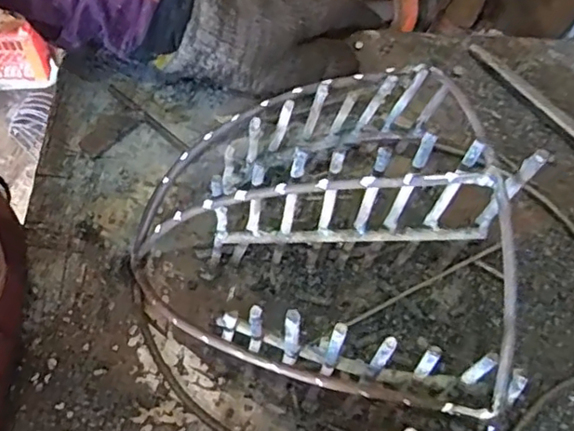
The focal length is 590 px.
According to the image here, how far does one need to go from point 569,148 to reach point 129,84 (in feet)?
1.03

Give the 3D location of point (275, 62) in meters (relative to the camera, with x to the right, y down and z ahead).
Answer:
(-0.008, -0.101, 0.393)

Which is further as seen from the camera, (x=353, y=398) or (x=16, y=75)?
(x=16, y=75)

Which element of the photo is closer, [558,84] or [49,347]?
[49,347]

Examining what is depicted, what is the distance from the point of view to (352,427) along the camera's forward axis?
1.078 feet

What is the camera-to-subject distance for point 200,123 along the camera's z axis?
1.334 feet

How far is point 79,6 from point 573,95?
35.4 centimetres

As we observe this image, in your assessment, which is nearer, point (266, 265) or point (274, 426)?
point (274, 426)

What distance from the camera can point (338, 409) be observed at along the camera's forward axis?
33.0 cm

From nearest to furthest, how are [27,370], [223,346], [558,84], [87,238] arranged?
[223,346], [27,370], [87,238], [558,84]

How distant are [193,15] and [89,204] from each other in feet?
0.45

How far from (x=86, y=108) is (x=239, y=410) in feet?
0.74

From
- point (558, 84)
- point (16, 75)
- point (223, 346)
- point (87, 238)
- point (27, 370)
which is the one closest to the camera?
point (223, 346)

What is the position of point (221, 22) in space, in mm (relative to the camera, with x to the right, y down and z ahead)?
(-42, -124, 381)

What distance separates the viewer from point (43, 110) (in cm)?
135.6

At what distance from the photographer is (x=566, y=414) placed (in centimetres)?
34.4

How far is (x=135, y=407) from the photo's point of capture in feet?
1.04

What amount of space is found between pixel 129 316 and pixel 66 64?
0.19 metres

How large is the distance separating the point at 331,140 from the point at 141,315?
15.6 cm

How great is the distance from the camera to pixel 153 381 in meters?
0.33

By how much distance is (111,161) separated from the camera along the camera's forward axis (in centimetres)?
38.5

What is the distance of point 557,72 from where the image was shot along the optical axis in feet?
1.53

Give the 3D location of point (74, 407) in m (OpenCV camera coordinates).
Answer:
(-0.115, 0.104, 0.312)
